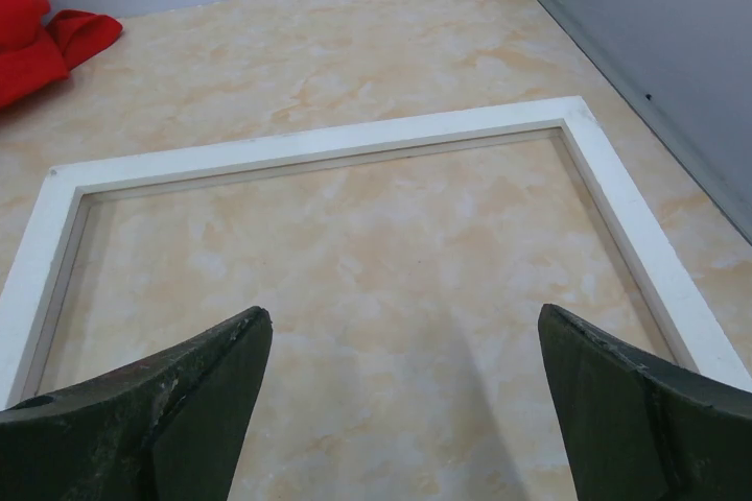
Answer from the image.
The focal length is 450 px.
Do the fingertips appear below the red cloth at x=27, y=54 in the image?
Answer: Yes.
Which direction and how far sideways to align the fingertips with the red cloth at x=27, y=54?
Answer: Left 272mm.
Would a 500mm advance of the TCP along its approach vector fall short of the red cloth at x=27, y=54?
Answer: No.
